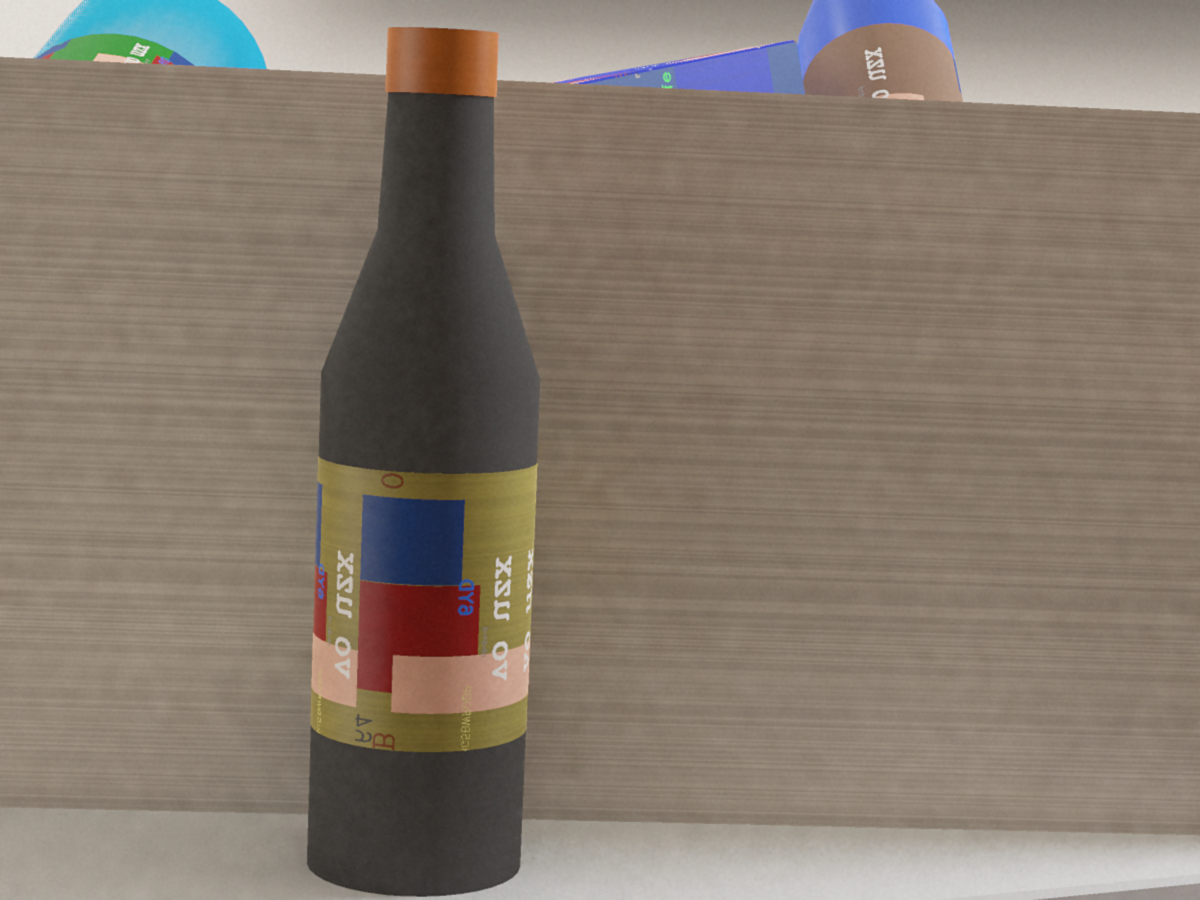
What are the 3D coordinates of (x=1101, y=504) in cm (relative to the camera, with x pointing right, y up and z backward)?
(15.1, -1.6, -69.5)

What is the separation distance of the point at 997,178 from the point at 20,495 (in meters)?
0.301

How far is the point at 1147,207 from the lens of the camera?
684mm

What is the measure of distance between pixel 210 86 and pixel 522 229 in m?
0.098

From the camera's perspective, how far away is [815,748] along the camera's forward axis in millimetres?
699

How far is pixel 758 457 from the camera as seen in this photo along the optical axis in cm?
68.6

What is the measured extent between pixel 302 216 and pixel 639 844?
0.208 meters

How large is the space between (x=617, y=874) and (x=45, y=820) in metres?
0.169

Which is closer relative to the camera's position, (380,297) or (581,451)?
(380,297)

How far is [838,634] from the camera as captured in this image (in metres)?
0.695

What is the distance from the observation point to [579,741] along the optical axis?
0.694 metres

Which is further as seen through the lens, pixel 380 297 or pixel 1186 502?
pixel 1186 502

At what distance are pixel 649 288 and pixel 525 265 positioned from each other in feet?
0.122

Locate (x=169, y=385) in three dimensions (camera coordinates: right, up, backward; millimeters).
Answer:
(-125, 19, -671)

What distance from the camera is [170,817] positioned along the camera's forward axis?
2.236 ft

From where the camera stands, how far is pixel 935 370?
0.686 meters

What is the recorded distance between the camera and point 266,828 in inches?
26.57

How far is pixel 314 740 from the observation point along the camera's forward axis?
0.633m

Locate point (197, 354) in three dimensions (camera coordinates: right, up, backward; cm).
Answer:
(-11.7, 2.8, -67.1)

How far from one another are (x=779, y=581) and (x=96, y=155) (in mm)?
236
